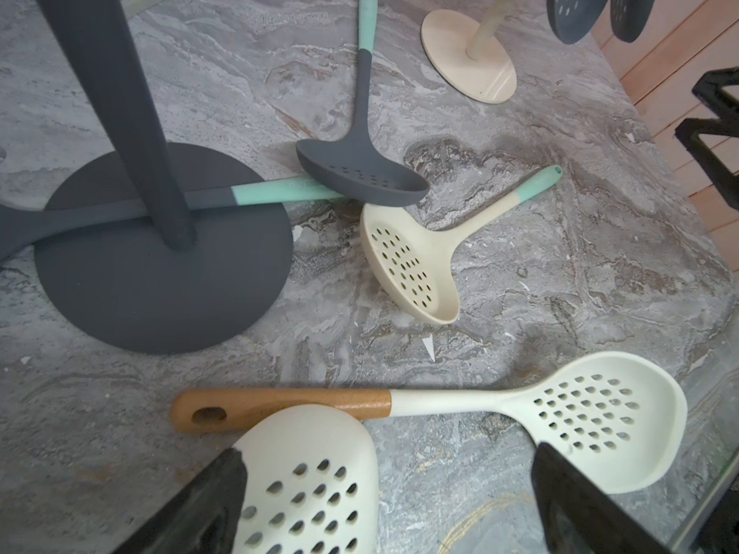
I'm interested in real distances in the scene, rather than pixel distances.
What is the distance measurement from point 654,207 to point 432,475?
47.4 cm

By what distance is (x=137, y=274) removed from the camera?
195 mm

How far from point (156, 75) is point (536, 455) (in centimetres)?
32.4

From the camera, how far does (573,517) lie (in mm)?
72

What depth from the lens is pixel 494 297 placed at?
27.6 cm

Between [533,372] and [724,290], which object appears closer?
[533,372]

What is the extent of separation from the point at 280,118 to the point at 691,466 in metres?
0.50

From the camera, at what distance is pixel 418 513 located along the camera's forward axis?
7.86 inches

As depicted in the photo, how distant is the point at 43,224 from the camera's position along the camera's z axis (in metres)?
0.18

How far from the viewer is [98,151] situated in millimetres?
215

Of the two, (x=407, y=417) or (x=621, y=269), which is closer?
(x=407, y=417)

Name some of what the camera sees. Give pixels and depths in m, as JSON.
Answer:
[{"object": "cream skimmer bowl", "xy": [309, 480], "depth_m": 0.154}]

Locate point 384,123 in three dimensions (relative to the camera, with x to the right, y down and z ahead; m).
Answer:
(0.015, -0.139, 0.304)

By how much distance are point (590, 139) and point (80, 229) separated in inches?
21.84

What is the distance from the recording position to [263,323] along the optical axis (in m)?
0.21

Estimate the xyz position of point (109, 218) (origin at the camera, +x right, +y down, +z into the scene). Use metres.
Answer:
(-0.153, -0.032, 0.195)

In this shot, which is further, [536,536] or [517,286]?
[517,286]

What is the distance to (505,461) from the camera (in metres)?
0.23
